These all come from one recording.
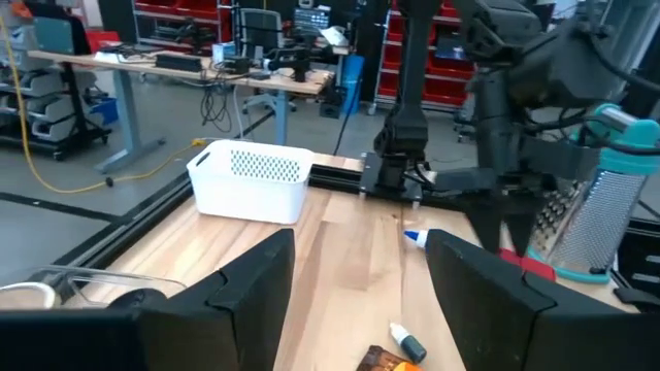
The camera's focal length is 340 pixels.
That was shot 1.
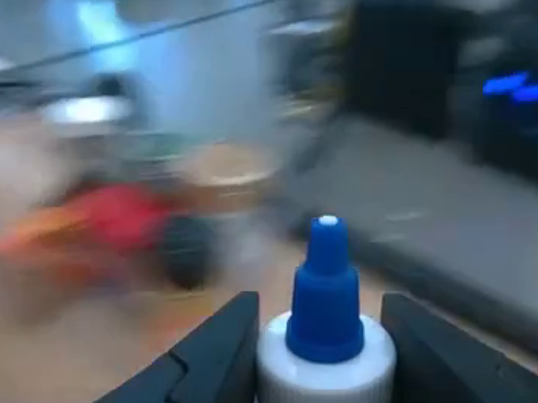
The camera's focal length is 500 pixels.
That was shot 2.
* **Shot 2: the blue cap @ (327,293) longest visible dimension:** 1 in
